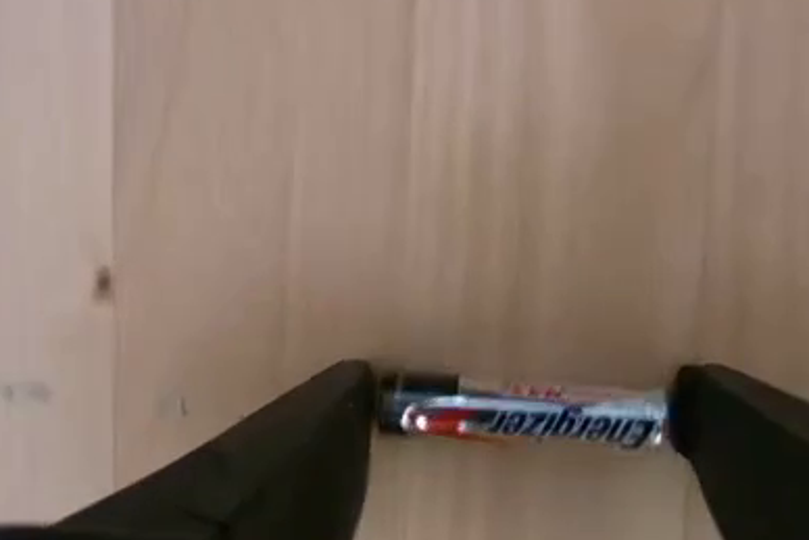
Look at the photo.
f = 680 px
Input: Find the depth of the small battery located at (443,405).
Output: Approximately 9.4 cm.
Input: Left or right of the claw is the small battery located at (443,405)?
Output: Left.
